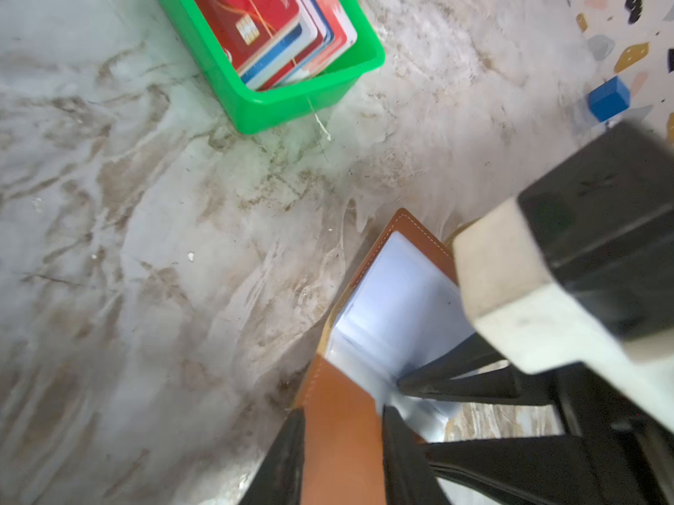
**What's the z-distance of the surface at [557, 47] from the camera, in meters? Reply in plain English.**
The surface at [557, 47] appears at a camera distance of 0.371m.

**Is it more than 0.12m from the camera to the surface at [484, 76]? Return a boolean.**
True

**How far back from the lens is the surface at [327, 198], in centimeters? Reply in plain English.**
The z-distance from the camera to the surface at [327, 198] is 17.8cm.

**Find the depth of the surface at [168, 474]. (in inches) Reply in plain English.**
Seen from the camera, the surface at [168, 474] lies at a depth of 4.6in.

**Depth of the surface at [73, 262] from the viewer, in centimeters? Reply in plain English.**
The surface at [73, 262] has a depth from the camera of 12.0cm.

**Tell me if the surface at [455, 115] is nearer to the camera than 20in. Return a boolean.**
True

